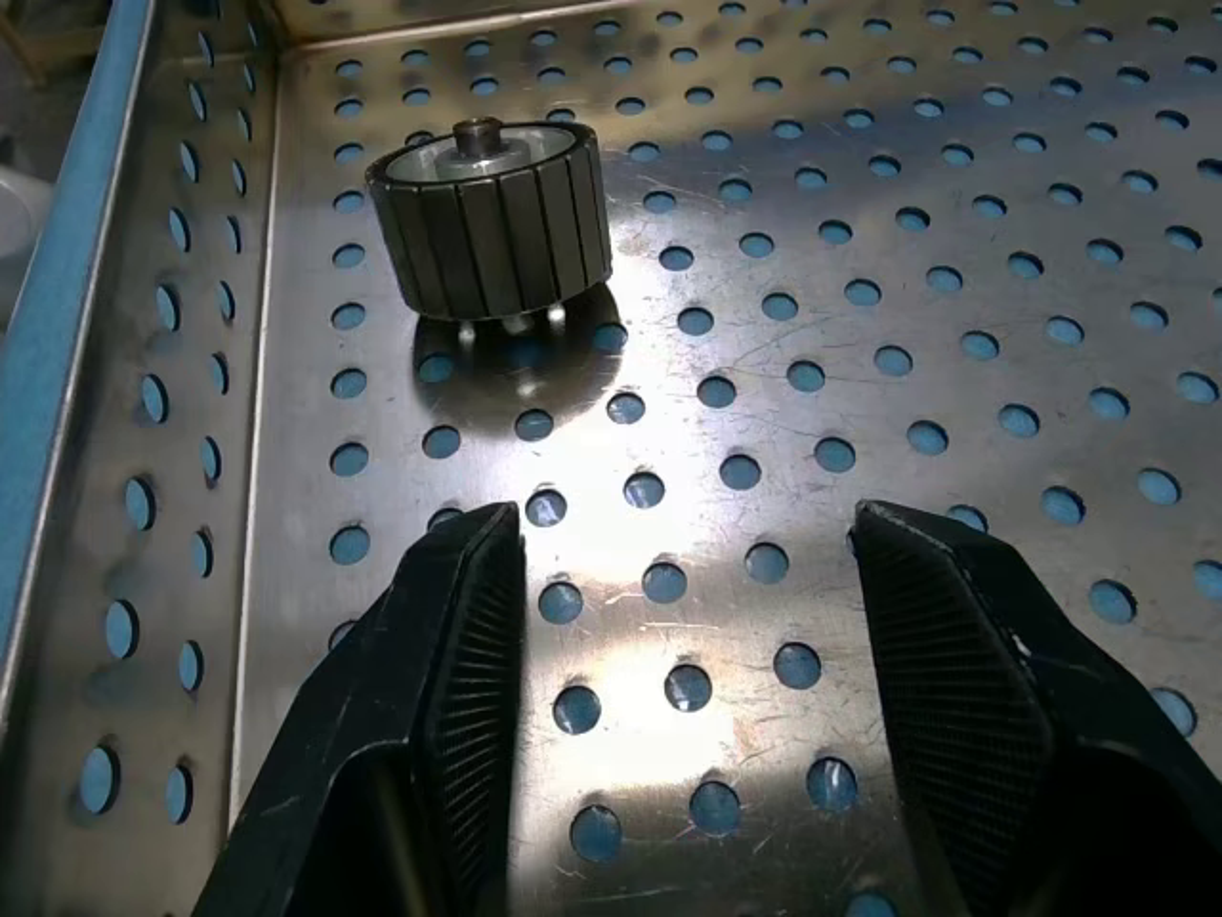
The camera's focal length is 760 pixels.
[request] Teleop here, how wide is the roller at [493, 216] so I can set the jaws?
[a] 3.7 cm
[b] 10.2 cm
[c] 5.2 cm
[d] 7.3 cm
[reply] a
